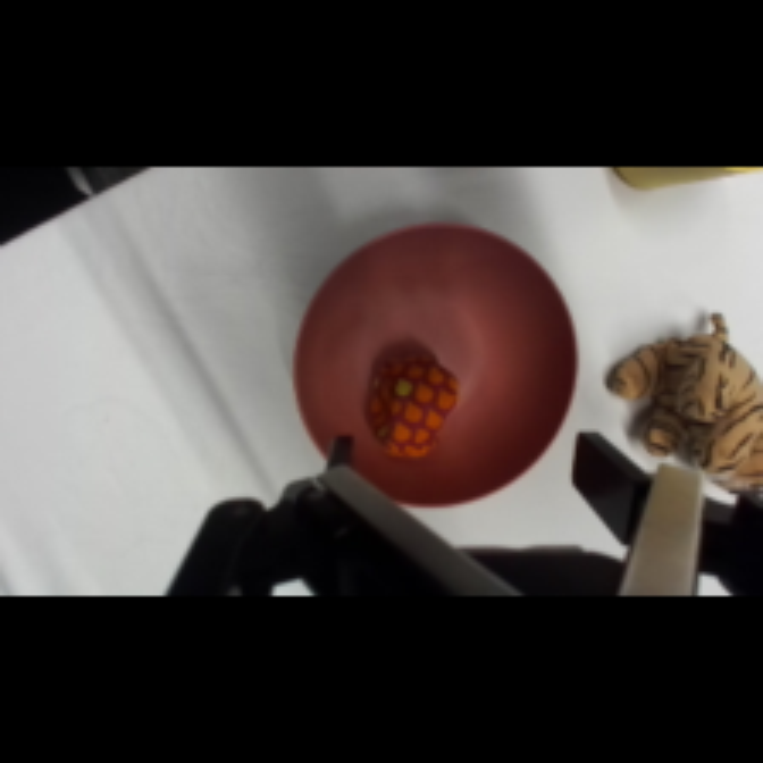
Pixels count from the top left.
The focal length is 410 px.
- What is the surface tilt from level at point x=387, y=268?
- 64 degrees
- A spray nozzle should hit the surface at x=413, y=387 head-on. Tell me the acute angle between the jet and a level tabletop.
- 76 degrees
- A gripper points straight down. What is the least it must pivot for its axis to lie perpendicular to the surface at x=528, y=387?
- 59 degrees
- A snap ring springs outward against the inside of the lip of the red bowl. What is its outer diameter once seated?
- 16.2 cm
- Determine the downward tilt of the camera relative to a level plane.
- 80 degrees
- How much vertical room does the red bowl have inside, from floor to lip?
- 5.5 cm
